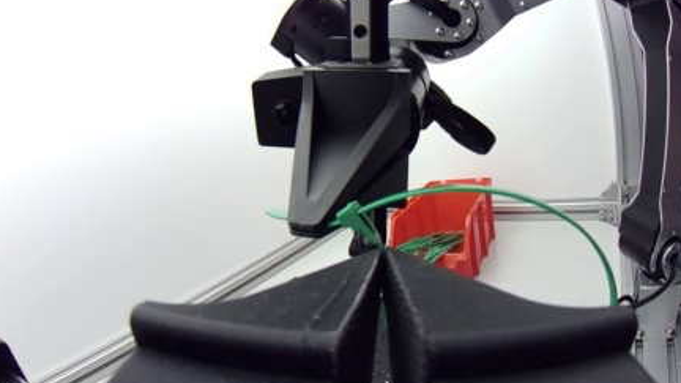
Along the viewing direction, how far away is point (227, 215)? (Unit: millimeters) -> 754 mm or so.
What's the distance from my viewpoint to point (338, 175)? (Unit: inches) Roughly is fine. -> Looks like 5 in.
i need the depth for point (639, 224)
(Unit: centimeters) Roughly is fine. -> Looks like 29 cm.
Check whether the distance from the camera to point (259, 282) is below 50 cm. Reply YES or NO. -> NO
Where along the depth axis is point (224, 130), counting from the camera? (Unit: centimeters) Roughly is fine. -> It's 75 cm away.
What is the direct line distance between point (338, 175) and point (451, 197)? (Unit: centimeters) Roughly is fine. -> The distance is about 65 cm.
